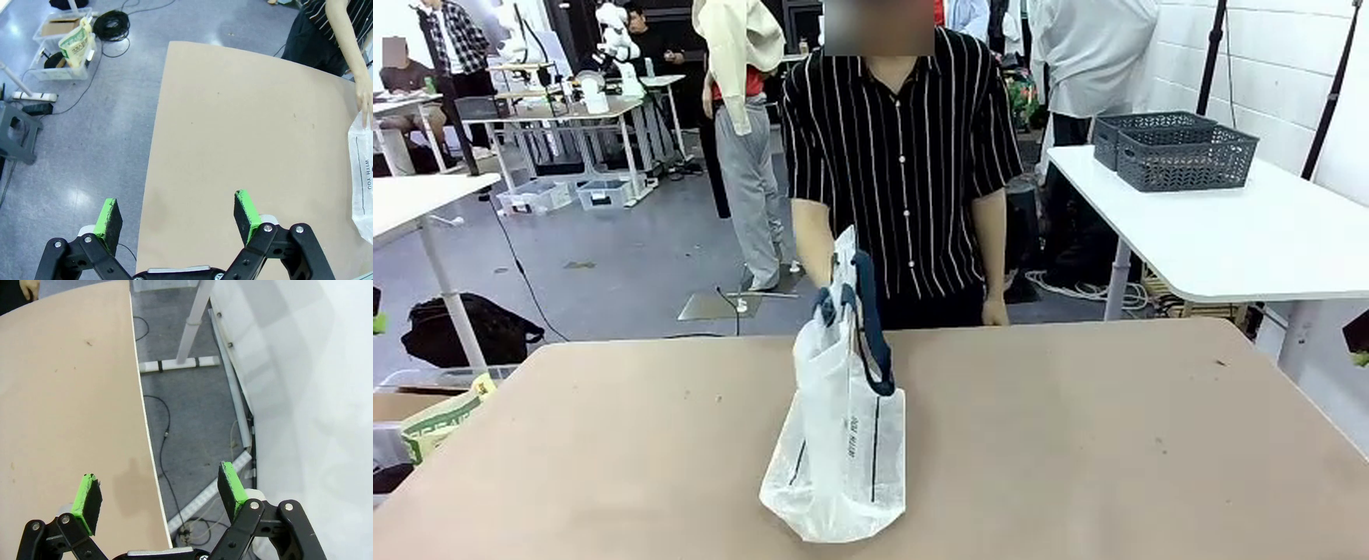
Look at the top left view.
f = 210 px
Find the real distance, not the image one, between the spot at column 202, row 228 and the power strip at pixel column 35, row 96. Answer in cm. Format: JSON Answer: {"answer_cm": 166.8}
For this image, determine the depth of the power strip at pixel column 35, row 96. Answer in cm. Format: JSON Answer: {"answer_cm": 136.2}
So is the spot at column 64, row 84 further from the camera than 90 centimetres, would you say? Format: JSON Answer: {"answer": true}
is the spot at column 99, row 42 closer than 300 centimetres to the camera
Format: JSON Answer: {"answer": true}
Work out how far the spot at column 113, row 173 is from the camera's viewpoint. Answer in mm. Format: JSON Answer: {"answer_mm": 1259}
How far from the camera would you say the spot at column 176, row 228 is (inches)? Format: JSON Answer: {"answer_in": 14.7}
